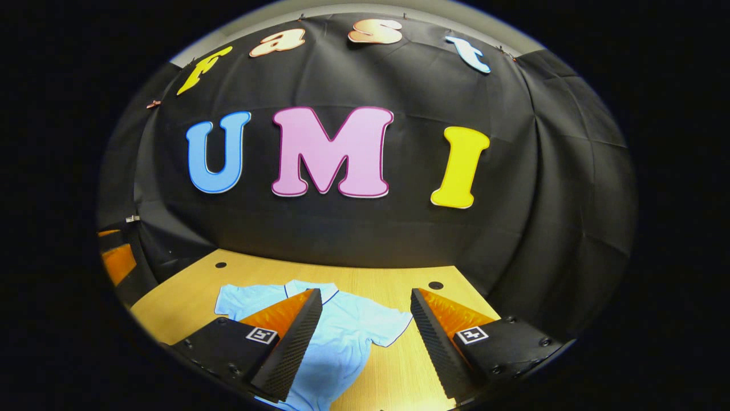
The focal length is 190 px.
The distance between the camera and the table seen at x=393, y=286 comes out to 55.7cm.
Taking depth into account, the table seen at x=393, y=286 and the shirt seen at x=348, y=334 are 26.5cm apart.
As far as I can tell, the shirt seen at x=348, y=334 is 33.2cm from the camera.
